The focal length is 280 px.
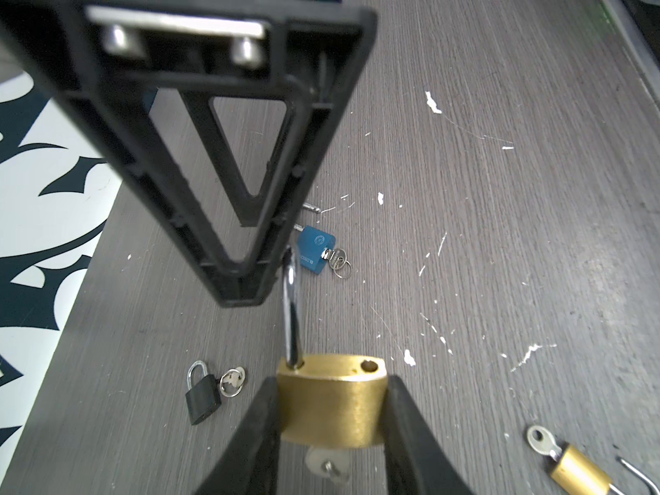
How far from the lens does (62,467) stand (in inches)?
12.96

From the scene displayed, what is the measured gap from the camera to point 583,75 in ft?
0.758

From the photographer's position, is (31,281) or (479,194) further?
(31,281)

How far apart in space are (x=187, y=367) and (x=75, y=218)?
396mm

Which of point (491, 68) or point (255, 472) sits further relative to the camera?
point (491, 68)

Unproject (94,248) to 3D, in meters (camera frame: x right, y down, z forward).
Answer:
(-0.437, 0.001, 0.513)

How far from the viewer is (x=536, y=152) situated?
0.743ft

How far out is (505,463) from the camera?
17.4cm

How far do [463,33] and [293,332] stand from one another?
367 millimetres

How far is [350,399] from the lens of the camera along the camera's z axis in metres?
0.087

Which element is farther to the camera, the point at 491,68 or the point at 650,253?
the point at 491,68

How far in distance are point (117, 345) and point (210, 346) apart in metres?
0.164

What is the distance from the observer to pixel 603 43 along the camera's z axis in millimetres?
233

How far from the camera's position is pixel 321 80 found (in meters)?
0.057

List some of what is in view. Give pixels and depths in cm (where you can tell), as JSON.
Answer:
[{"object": "key", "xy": [324, 465]}, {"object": "shackle", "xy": [290, 308], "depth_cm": 8.6}, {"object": "brass padlock", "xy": [331, 411], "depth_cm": 8.9}]

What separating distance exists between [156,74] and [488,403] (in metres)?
0.231

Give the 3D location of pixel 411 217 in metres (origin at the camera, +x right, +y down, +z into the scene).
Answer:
(0.075, -0.026, 0.253)

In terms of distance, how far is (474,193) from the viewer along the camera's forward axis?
23.7 centimetres
